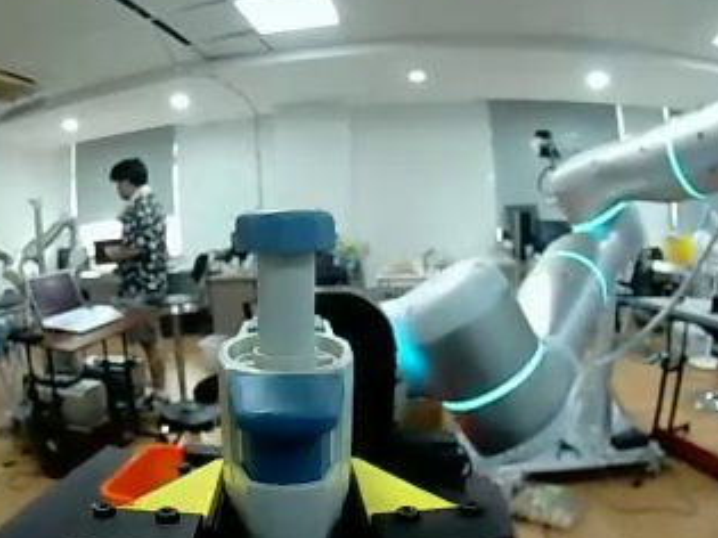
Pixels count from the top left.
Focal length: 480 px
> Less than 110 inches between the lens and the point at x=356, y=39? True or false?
false
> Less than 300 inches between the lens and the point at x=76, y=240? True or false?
true
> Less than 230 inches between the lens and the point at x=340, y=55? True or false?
true
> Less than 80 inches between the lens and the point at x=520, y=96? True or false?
false
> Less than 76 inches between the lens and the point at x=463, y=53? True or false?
false
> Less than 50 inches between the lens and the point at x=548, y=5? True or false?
false
